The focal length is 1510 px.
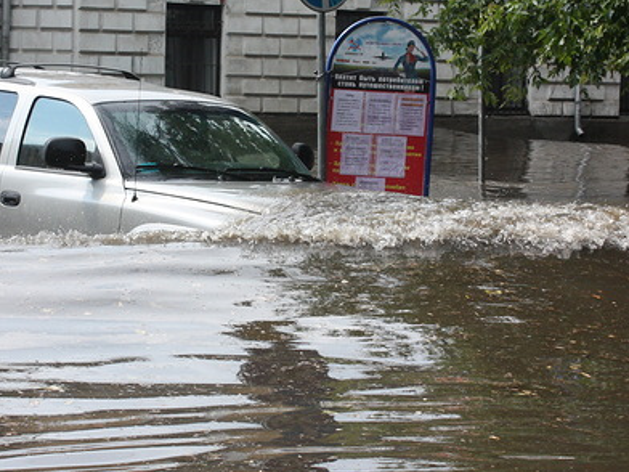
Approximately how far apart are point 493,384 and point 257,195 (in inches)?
109

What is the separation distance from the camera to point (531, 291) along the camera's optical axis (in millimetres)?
6929

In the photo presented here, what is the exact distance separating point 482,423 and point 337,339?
117 centimetres

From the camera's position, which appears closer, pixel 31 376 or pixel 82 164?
pixel 31 376

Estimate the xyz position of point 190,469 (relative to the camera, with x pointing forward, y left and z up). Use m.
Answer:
(4.36, 0.36, -0.67)

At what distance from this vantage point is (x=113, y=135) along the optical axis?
8.41 meters

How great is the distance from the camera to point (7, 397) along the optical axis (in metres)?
5.21

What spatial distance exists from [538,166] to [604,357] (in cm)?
1639

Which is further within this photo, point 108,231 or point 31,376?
point 108,231

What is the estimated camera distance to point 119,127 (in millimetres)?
8496

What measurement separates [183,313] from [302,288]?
0.66m

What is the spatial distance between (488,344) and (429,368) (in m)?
0.45

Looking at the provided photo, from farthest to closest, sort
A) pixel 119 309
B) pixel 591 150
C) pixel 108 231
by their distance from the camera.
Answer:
pixel 591 150 > pixel 108 231 > pixel 119 309

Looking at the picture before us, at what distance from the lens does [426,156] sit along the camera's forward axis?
35.6 ft

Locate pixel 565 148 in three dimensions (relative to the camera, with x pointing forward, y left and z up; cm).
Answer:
(2511, -415, 145)

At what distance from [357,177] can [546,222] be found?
272cm

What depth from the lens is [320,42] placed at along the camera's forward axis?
9.97 m

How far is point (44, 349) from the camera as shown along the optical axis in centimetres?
589

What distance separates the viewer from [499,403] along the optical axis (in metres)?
5.19

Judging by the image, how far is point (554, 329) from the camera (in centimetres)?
630

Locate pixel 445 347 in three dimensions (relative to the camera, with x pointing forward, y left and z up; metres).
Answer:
(5.97, -0.51, -0.44)

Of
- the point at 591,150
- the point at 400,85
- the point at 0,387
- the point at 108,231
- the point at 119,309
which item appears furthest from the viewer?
the point at 591,150

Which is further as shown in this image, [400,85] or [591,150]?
[591,150]
